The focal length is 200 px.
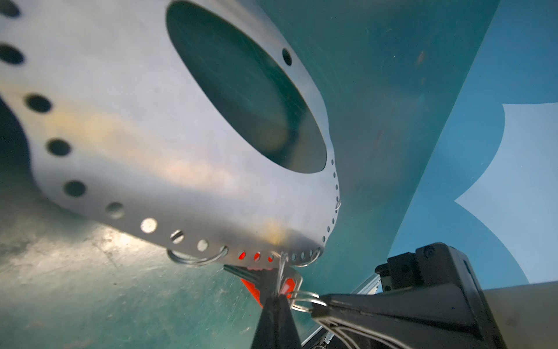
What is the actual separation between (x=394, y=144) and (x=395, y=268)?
0.20 metres

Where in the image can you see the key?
(256, 287)

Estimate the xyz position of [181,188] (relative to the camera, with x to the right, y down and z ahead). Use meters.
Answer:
(-0.037, -0.002, 0.078)

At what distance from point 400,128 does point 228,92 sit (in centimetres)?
27.1

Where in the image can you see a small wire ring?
(304, 299)

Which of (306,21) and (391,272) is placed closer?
(306,21)

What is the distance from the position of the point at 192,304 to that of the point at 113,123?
0.415 feet

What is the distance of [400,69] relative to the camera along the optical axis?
0.22 meters

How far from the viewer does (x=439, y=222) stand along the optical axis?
498 mm

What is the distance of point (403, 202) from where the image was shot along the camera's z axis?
1.513 ft

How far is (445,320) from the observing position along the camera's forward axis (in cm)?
10.5

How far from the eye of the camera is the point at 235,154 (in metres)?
0.09

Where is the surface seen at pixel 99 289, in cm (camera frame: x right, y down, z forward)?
(-8.9, 4.5, 9.9)

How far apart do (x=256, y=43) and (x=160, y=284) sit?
142mm

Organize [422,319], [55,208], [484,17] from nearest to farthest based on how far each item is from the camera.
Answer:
[55,208] < [422,319] < [484,17]

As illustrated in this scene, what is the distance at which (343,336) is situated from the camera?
106 mm

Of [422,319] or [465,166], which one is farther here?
[465,166]

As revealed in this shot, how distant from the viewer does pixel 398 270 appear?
15.0 cm

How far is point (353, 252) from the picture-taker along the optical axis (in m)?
0.35
